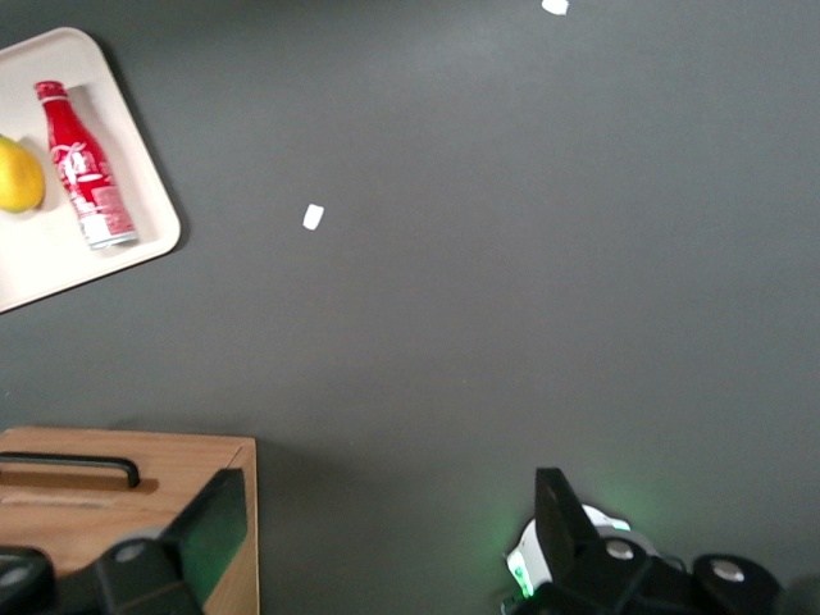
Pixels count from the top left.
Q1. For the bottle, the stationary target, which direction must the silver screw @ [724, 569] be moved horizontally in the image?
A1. left

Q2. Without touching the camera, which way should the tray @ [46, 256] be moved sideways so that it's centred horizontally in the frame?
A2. right

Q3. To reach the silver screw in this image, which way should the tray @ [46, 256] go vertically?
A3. down

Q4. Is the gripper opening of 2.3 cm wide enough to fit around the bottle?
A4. no

